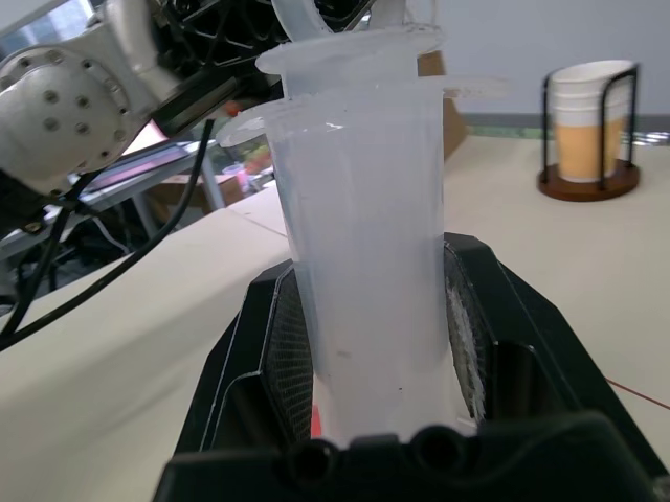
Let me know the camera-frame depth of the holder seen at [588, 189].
43.7 centimetres
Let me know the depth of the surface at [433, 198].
8.5 centimetres
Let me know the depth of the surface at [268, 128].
8.0 centimetres
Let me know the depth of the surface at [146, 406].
30.5 centimetres
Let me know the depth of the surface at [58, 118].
18.5 centimetres
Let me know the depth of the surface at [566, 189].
44.7 centimetres
